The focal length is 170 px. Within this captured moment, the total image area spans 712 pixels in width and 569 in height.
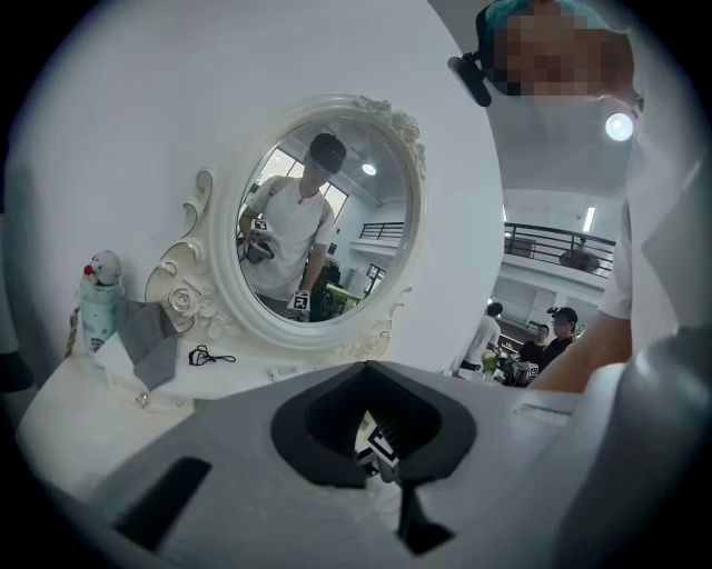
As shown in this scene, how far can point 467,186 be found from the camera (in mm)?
677

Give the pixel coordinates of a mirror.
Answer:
(324,223)

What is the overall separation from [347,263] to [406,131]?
0.426m

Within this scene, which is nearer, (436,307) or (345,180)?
(345,180)

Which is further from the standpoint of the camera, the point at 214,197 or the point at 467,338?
the point at 467,338

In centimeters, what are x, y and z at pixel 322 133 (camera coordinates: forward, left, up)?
(31.6, 9.6, 35.1)

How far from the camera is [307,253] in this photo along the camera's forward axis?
404 millimetres

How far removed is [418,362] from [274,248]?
874 millimetres

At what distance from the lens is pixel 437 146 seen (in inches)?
19.20

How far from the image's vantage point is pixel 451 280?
2.532ft

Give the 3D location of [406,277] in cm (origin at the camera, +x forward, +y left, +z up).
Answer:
(53.0, -14.2, 1.5)

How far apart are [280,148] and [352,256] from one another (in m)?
0.323

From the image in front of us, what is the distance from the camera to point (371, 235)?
49.5cm

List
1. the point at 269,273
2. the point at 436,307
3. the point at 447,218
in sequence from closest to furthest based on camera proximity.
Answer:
1. the point at 269,273
2. the point at 447,218
3. the point at 436,307

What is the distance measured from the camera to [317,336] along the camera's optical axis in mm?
409

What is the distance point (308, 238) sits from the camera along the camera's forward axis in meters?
0.395

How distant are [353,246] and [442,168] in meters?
0.468

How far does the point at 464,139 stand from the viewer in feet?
1.924
